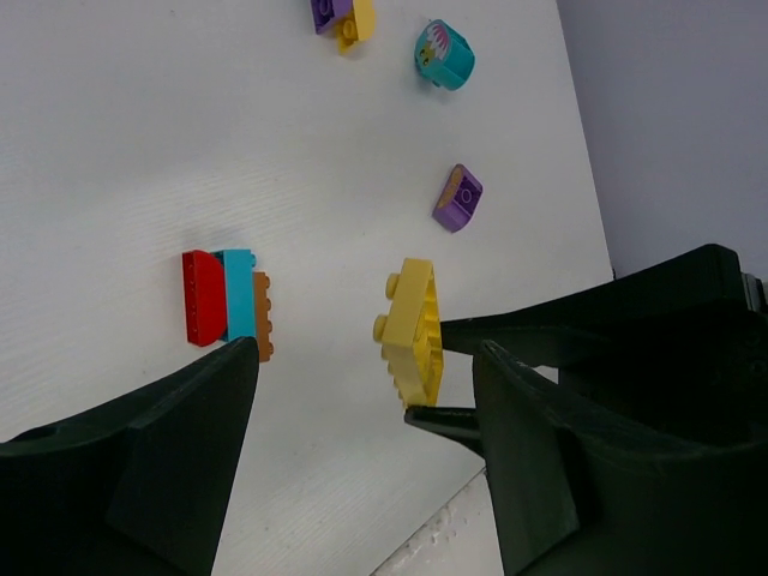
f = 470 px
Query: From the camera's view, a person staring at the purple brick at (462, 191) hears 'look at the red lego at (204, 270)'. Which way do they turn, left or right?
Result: Left.
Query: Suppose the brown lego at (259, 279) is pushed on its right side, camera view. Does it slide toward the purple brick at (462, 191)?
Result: No.
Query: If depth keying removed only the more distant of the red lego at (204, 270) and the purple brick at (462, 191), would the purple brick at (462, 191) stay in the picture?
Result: No.
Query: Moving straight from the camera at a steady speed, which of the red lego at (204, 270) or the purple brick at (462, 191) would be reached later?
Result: The purple brick.
